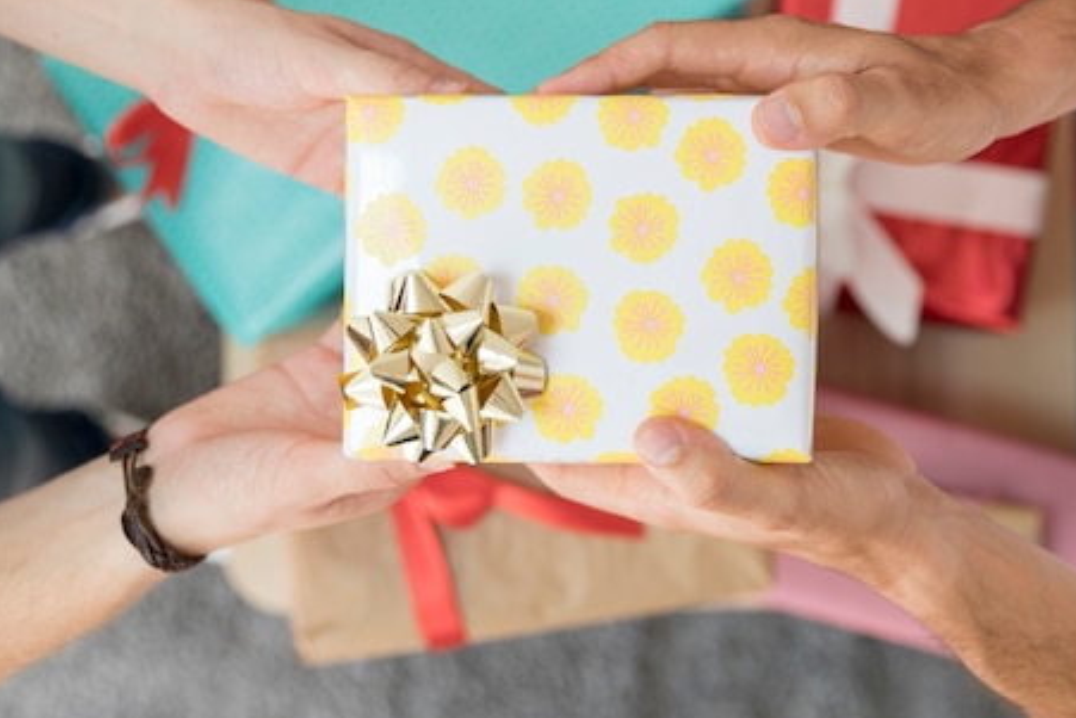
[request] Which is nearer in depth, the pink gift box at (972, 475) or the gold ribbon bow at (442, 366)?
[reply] The gold ribbon bow is closer.
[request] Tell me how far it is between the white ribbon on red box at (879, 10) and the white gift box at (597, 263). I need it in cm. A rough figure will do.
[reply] About 33 centimetres, straight-line.
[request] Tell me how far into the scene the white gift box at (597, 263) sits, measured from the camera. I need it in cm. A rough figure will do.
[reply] The white gift box at (597, 263) sits about 74 centimetres away.
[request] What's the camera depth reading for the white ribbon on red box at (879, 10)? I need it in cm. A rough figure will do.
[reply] The depth is 101 centimetres.
